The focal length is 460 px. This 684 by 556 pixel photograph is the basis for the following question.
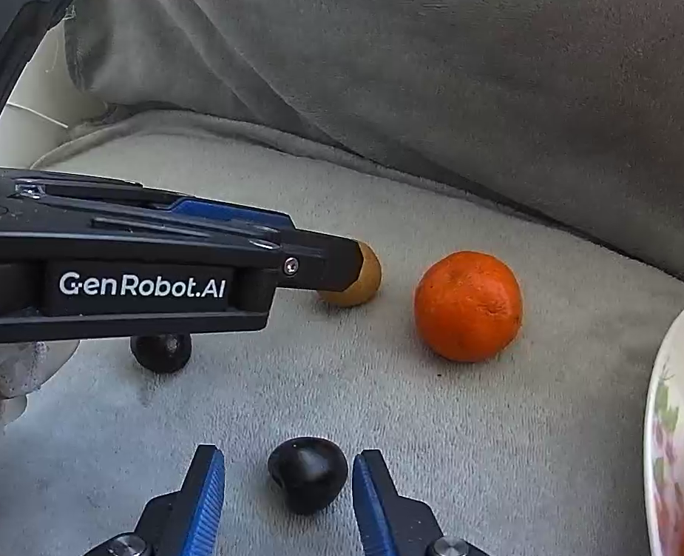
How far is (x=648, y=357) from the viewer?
0.517 feet

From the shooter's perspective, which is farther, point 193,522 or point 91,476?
point 91,476

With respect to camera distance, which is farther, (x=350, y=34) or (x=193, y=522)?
(x=350, y=34)

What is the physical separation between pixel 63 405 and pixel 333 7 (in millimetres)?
223

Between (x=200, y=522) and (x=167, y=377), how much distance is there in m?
0.096

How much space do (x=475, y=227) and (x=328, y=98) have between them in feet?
0.358

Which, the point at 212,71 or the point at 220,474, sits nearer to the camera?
the point at 220,474

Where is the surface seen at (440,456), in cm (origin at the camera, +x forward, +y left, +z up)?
(13.8, -3.3, -5.7)

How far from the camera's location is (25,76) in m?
0.311

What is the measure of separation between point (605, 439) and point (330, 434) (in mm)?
100

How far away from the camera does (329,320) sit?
0.605 ft

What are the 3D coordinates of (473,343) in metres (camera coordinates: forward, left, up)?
(0.151, -0.045, -0.021)

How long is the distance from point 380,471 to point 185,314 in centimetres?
5.9

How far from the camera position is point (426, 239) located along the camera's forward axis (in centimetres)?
21.6

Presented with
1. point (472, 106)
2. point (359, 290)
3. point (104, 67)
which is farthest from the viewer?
point (104, 67)

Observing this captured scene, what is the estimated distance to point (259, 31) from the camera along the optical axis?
235 mm

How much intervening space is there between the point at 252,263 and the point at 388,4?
0.158 m

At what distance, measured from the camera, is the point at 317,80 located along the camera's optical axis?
242 mm

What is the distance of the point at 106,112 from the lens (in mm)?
365

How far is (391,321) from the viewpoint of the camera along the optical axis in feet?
0.594

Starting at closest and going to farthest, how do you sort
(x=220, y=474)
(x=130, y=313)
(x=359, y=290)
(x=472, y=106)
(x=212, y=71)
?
(x=130, y=313)
(x=220, y=474)
(x=359, y=290)
(x=472, y=106)
(x=212, y=71)

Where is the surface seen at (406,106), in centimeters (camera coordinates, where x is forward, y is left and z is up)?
(22.3, -3.5, 8.9)

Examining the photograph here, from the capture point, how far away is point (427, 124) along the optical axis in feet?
0.735
